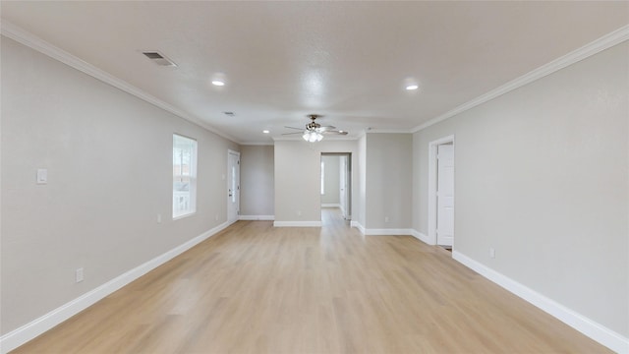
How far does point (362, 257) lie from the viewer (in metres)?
4.68

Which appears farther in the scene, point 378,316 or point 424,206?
point 424,206

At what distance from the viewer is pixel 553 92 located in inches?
108

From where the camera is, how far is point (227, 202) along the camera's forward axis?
7484 mm

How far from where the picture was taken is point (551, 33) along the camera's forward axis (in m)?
2.12

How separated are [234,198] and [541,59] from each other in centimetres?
748

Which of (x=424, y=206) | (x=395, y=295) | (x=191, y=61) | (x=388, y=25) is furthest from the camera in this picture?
(x=424, y=206)

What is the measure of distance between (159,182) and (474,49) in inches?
171

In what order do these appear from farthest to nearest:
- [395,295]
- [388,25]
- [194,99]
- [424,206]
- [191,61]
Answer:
[424,206] → [194,99] → [395,295] → [191,61] → [388,25]

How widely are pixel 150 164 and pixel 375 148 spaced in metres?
4.61

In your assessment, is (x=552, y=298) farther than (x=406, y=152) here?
No

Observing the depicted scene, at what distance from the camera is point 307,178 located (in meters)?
7.57

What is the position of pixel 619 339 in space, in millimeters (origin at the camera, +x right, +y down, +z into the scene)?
(2382, 1270, 2127)

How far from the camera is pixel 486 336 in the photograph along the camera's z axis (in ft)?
7.68

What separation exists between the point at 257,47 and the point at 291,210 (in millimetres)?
5649

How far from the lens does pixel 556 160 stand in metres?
2.71

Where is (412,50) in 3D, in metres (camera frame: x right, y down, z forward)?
(0.87, -1.12, 2.41)

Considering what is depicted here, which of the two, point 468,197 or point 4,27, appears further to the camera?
point 468,197

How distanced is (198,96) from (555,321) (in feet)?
15.8

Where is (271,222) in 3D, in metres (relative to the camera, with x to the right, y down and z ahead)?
(-1.29, 1.38, 8.23)

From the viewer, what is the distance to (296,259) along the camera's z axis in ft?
15.0

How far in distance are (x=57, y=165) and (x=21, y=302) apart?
1.16 meters

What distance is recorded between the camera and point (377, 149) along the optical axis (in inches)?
254
